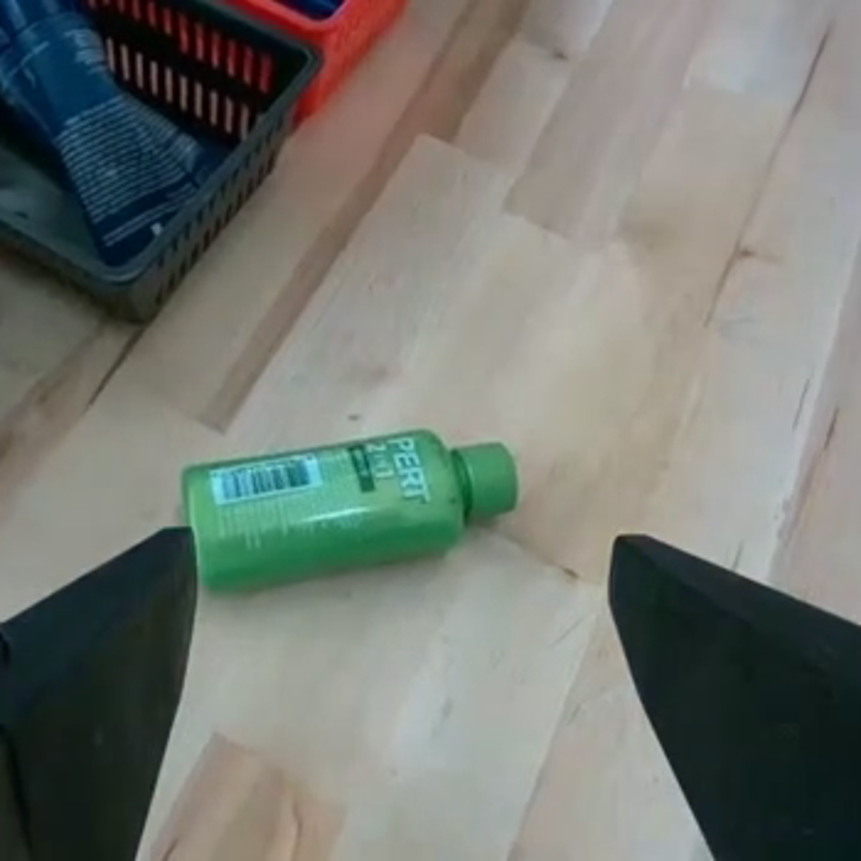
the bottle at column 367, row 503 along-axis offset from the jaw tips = 11 centimetres
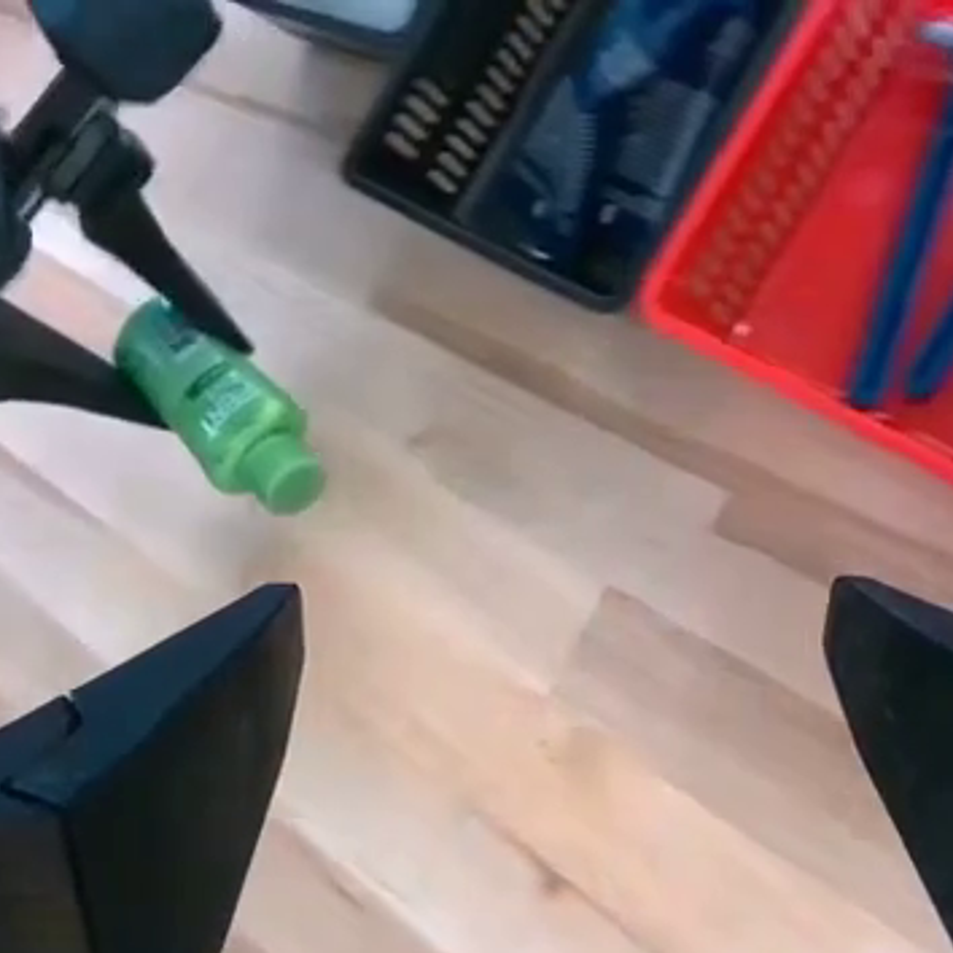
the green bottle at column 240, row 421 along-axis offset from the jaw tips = 18 centimetres
